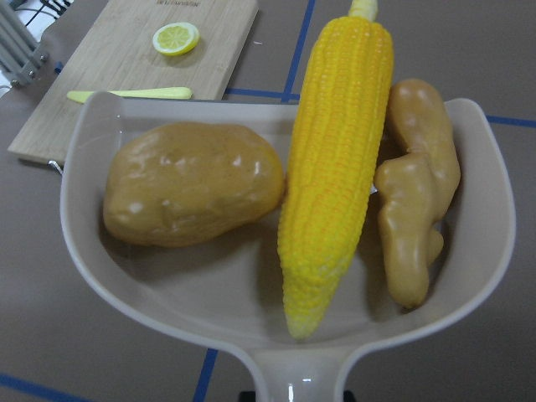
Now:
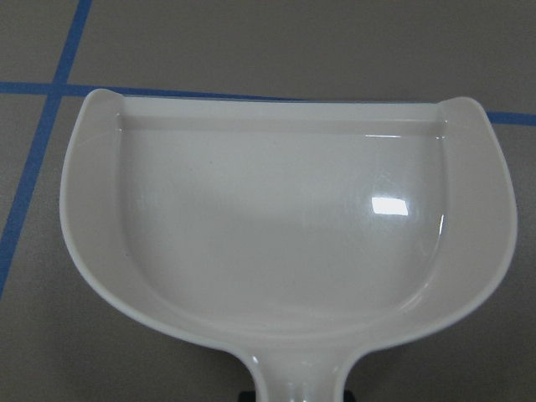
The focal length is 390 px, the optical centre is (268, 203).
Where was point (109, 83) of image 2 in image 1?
hidden
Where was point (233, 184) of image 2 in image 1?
hidden
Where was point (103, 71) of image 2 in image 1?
hidden
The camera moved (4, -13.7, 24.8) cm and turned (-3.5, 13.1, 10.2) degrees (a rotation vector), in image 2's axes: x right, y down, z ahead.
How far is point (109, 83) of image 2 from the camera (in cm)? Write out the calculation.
In image 1: hidden, so can't triangulate
Estimated depth ≈ 27.3 cm
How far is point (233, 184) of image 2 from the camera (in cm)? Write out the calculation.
In image 1: hidden, so can't triangulate
Estimated depth ≈ 23.7 cm
